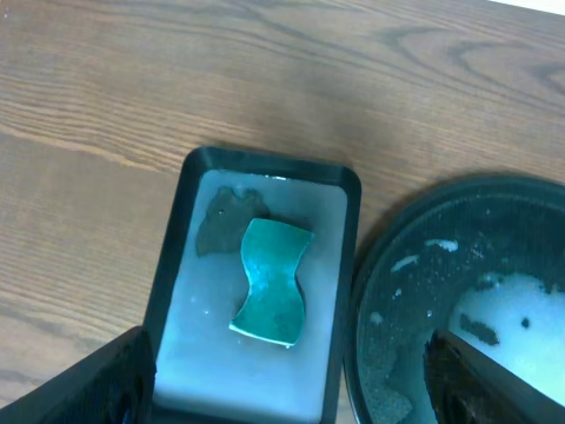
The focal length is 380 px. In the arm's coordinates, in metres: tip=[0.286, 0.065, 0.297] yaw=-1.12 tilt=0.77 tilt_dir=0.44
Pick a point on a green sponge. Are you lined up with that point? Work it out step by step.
Green sponge: at (270, 318)
Going straight down, the gripper lands at: (283, 340)
Gap right in the picture ≈ -0.012 m
Gap up in the picture ≈ 0.020 m
Picture right, in the arm's axes = (cos(yaw), sin(yaw)) = (cos(-1.12), sin(-1.12)) = (0.436, -0.900)
Picture up, in the arm's axes = (-sin(yaw), cos(yaw)) = (0.900, 0.436)
Move = gap right · picture right + gap up · picture up = -0.012 · (0.436, -0.900) + 0.020 · (0.900, 0.436) = (0.013, 0.020) m
Goal = tip + move = (0.286, 0.065) + (0.013, 0.020) = (0.299, 0.085) m
Distance to move = √(0.013² + 0.020²) = 0.024 m
Lined up (within 0.02 m)? 0.024 ≥ 0.02, so no
